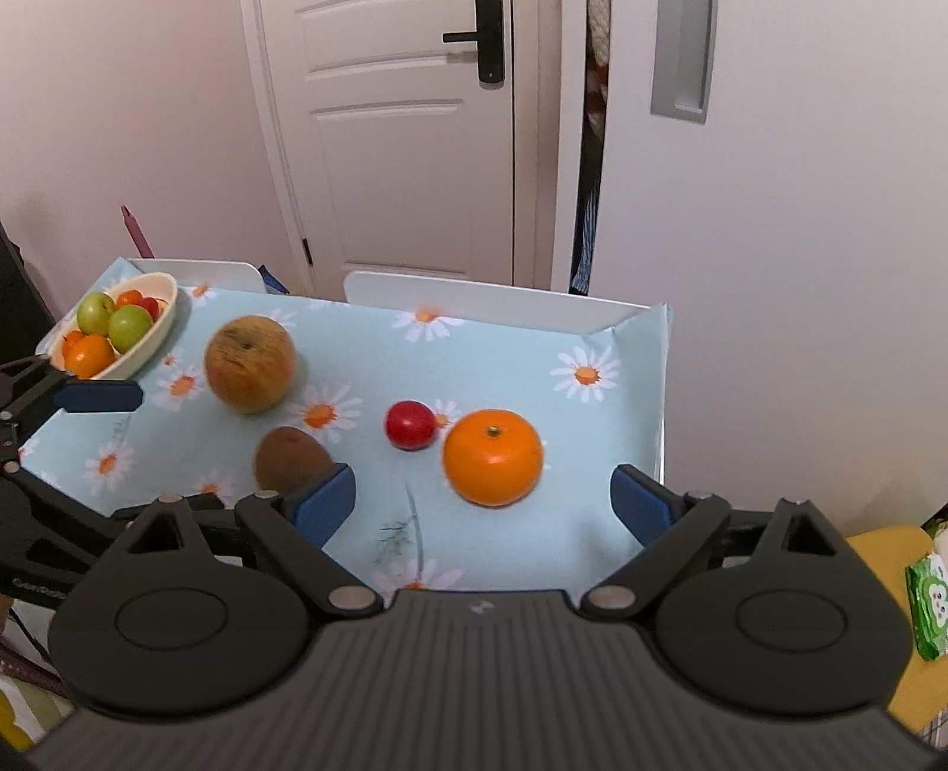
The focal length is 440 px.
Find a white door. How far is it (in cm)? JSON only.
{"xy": [409, 137], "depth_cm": 112.1}
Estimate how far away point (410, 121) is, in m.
1.088
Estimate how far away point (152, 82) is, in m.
0.710
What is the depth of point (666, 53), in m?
0.247
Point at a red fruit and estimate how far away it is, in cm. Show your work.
Location: (409, 424)
Opposite edges: (384, 425), (438, 425)
Apparent size = 438 - 384 = 54 px
True size: about 3.5 cm
Depth = focal length * true size / apparent size = 440 * 3.5 / 54 = 28.5 cm
